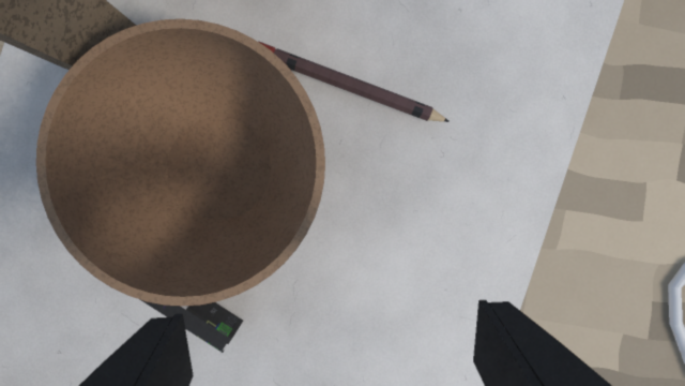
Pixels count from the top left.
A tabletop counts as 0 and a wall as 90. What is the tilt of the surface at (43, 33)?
90 deg

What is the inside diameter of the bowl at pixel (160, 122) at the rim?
9.2 cm

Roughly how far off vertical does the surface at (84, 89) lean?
3 deg

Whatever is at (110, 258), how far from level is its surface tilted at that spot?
86 deg

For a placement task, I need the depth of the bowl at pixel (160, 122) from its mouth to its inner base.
4.9 cm

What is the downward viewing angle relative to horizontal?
88 deg

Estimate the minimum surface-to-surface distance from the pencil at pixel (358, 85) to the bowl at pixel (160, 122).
1.8 cm

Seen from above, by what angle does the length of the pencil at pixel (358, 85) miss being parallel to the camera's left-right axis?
20 deg

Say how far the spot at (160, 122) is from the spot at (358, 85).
9.0 cm

